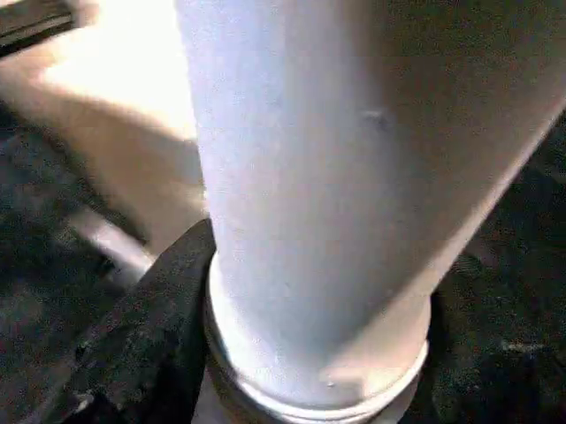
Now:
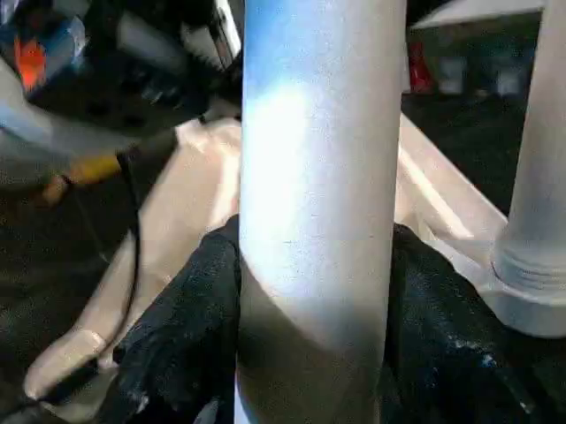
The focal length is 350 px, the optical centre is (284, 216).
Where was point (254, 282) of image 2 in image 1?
moved
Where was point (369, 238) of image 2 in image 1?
moved
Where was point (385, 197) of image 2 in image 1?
moved
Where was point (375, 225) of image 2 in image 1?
moved
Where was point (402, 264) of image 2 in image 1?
on the gripper
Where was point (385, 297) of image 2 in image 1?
moved
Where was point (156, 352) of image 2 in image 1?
on the gripper
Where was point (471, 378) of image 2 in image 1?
on the gripper
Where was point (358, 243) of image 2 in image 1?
moved
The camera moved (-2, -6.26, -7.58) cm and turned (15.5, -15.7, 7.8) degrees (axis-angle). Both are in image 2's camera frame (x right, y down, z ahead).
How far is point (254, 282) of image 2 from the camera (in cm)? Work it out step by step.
Same point in image 1: it moved, so can't triangulate
Estimated depth ≈ 8.4 cm
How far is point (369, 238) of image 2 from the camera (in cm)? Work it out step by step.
Same point in image 1: it moved, so can't triangulate
Estimated depth ≈ 8.0 cm
